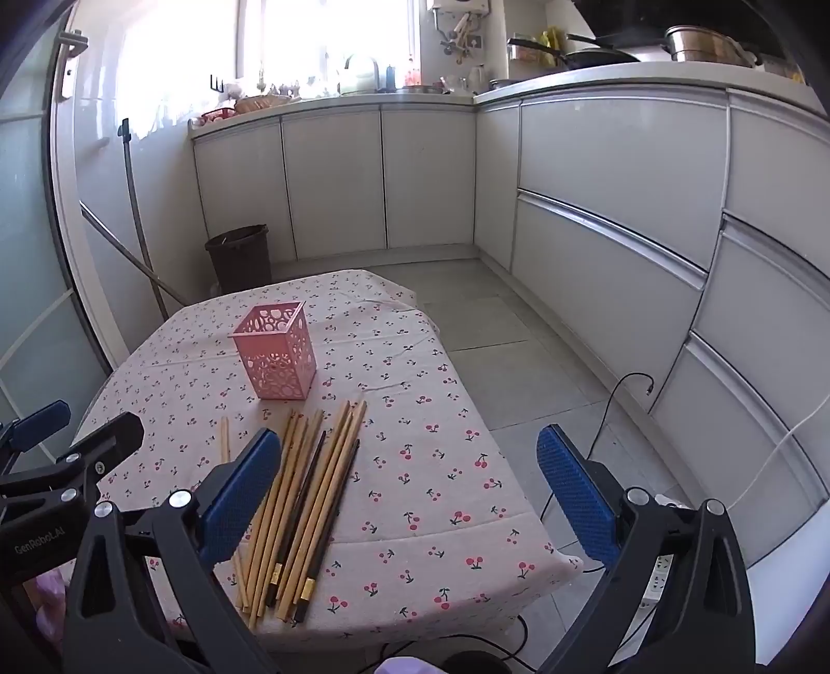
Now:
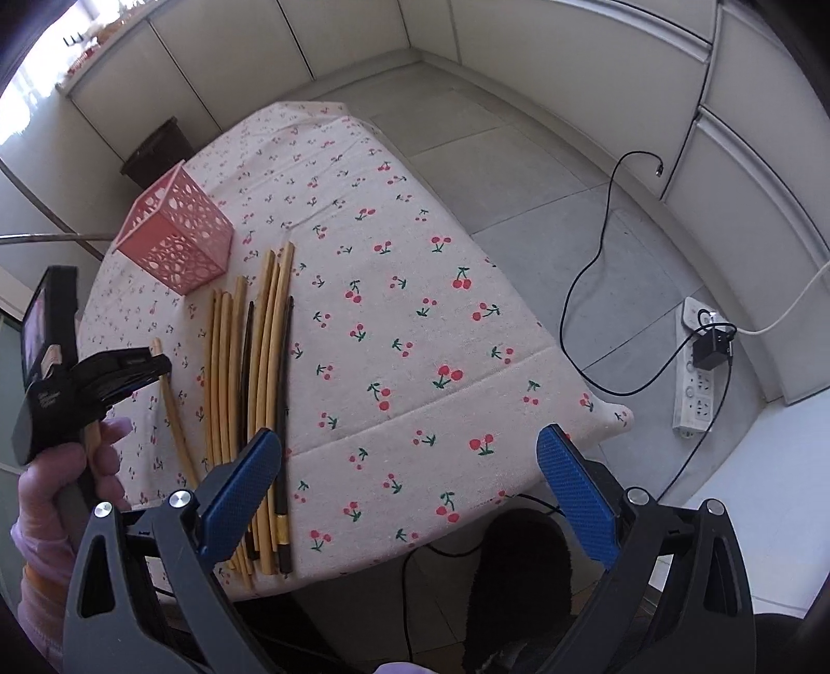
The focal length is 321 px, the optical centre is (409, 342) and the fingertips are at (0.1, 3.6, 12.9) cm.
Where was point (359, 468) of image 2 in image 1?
[385, 562]
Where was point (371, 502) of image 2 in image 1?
[387, 586]
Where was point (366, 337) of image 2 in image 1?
[409, 482]
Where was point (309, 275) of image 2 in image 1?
[375, 430]
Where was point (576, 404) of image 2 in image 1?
[541, 548]
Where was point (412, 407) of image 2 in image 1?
[432, 532]
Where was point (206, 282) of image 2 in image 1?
[285, 399]
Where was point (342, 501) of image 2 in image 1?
[365, 581]
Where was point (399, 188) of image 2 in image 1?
[450, 389]
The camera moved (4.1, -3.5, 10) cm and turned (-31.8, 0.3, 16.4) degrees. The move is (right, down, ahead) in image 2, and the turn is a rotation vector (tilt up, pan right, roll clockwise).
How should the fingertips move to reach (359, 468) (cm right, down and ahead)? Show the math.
In image 1: (385, 562)
Lens distortion: too large to triangulate
Depth ~ 17.7 cm
Right of the camera ~ -3.0 cm
Down from the camera ~ 7.4 cm
Offset = (right, down, depth) - fingertips = (-3.0, 7.4, 17.7) - (0.1, 3.6, 12.9) = (-3.1, 3.8, 4.8) cm
Between the fingers? no
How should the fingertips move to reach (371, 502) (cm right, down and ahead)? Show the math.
In image 1: (387, 586)
Lens distortion: too large to triangulate
Depth ~ 16.8 cm
Right of the camera ~ -2.2 cm
Down from the camera ~ 9.3 cm
Offset = (right, down, depth) - fingertips = (-2.2, 9.3, 16.8) - (0.1, 3.6, 12.9) = (-2.3, 5.7, 3.9) cm
Between the fingers? no
